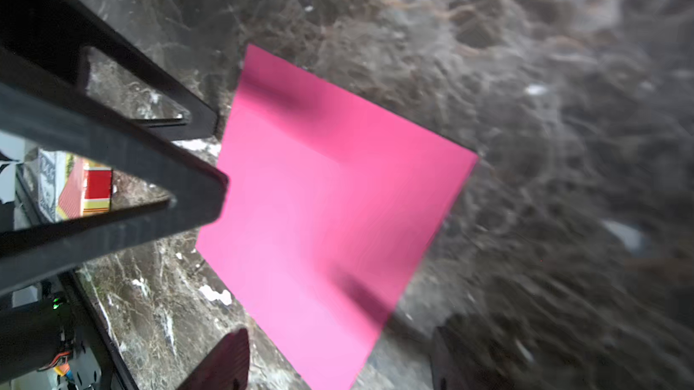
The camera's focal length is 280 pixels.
<question>Up-down offset from the TCP line to the pink paper at (347,181), per the wrist camera, in centimetres? Round it.</question>
<answer>4 centimeters up</answer>
<question>In gripper-forward terms, how far away is the pink paper at (347,181) from the tips, in centimetres? Round it.</question>
<answer>4 centimeters</answer>
